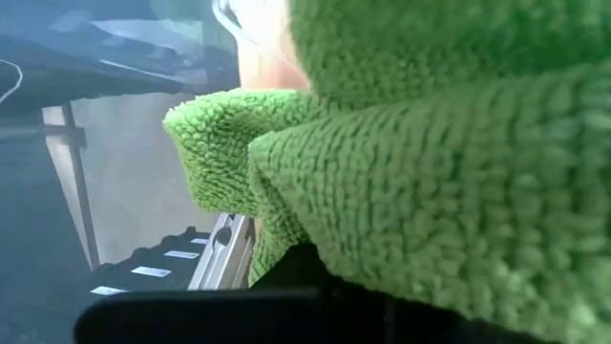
Of pixel (200, 75) and pixel (205, 201), which has the smaller depth? Reply in plain English.
=> Depth-wise, of pixel (200, 75) and pixel (205, 201), the nearer is pixel (205, 201).
Pixel (322, 144) or pixel (196, 62), farther from camera? Reply in plain English.
=> Given pixel (322, 144) and pixel (196, 62), the farther one from the lens is pixel (196, 62).
How far away from the viewer does pixel (284, 161) sit, in cm? Round it. Reply in plain English.
=> Relative to the camera, pixel (284, 161) sits at a depth of 7 cm.
